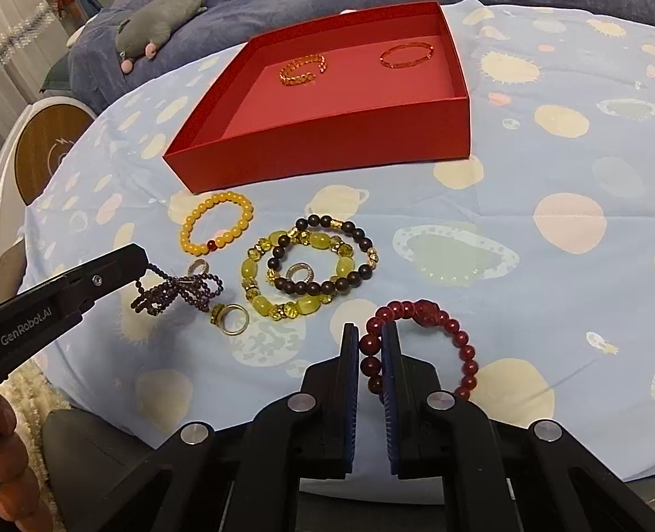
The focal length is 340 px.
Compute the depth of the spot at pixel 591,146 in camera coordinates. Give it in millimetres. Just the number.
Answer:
190
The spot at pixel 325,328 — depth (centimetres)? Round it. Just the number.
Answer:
19
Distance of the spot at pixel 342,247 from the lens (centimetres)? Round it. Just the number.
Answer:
21
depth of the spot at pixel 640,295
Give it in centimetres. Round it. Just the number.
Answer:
13
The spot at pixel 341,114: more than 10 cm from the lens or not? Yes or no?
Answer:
Yes.
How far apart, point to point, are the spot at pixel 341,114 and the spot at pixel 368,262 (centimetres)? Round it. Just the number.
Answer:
9
